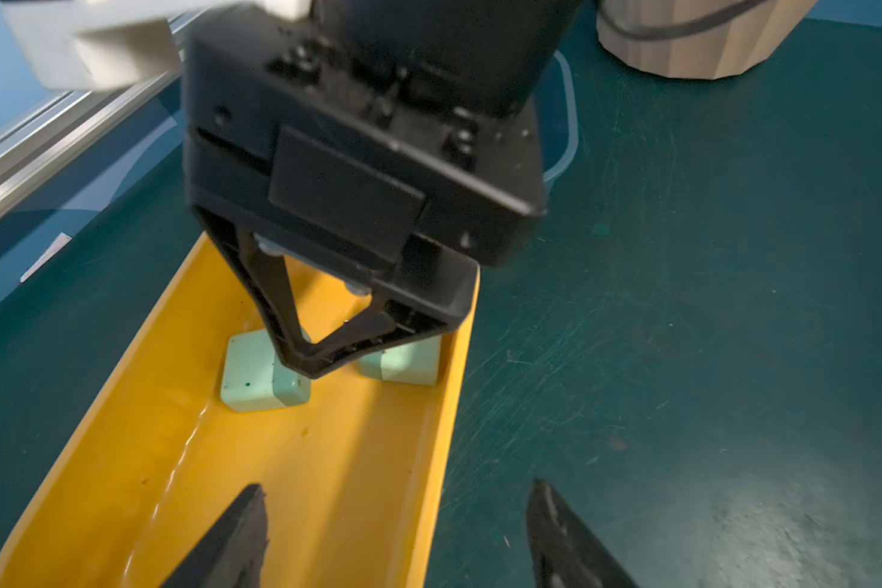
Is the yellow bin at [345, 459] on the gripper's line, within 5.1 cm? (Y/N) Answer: N
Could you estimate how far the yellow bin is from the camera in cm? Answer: The depth is 21.2 cm.
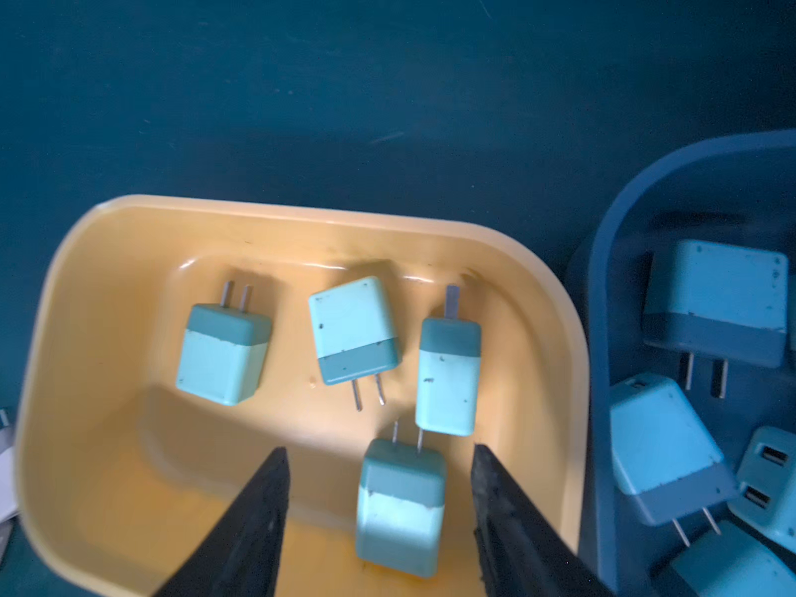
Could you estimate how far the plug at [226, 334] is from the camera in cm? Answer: The depth is 18.3 cm.
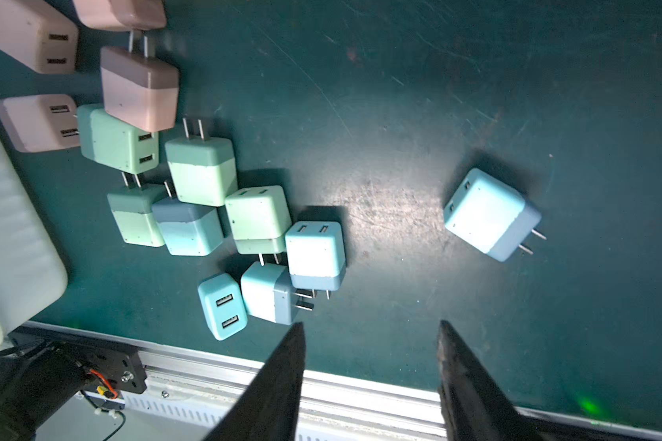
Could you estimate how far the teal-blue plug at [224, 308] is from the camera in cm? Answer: The depth is 22.1 cm.
